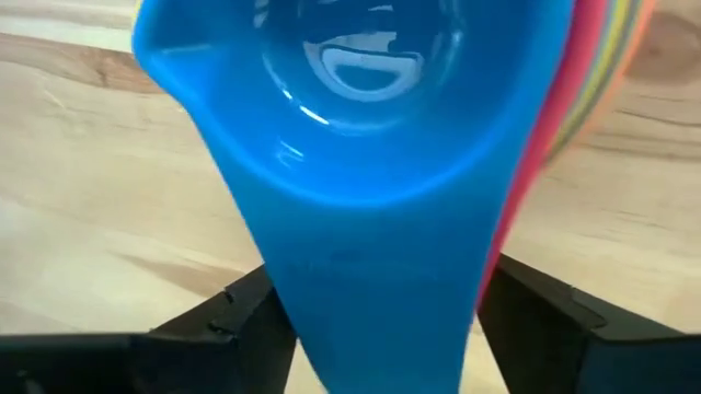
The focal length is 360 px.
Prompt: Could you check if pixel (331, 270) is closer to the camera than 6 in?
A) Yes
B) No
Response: A

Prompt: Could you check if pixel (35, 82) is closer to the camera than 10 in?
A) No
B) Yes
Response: B

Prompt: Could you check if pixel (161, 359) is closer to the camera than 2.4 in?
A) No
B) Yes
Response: B

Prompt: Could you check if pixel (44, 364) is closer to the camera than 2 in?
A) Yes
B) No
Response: A

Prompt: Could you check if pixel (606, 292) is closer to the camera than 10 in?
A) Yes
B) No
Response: A

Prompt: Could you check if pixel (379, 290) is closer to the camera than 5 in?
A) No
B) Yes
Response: B

